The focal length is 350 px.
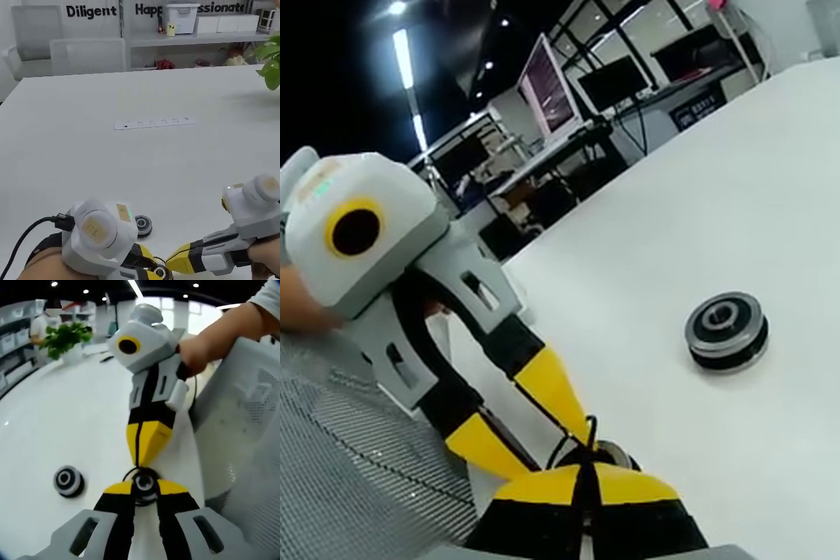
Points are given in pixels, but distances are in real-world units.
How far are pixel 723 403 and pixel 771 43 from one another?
8.812 ft

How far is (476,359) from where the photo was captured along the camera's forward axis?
34.8cm

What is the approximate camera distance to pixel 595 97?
2381 millimetres

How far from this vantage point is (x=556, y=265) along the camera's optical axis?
0.427 meters

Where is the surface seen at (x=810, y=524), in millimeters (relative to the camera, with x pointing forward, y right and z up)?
(70, 82, -80)

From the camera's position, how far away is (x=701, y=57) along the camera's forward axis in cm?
202.5

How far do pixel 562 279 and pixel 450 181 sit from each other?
3465 millimetres

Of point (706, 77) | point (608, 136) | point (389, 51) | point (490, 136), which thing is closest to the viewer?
point (608, 136)

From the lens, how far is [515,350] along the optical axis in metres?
0.145

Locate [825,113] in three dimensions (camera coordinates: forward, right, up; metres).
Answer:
(0.325, 0.353, 0.234)

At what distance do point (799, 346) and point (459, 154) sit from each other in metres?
3.693

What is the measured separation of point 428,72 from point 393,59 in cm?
67.3

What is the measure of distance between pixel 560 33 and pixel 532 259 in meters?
4.839

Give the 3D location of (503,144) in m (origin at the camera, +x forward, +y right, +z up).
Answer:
(3.871, -0.676, 1.610)

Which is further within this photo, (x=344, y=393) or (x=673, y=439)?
(x=344, y=393)

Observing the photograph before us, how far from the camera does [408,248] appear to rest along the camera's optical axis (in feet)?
0.510

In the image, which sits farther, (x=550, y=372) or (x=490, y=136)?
(x=490, y=136)

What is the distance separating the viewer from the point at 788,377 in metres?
0.125

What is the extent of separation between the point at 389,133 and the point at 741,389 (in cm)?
510.1

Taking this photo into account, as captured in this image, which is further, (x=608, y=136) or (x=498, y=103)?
(x=498, y=103)

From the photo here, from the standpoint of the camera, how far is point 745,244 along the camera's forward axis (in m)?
0.224

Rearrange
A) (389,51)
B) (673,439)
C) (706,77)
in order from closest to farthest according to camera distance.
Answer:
(673,439) < (706,77) < (389,51)

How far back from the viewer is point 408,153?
187.09 inches
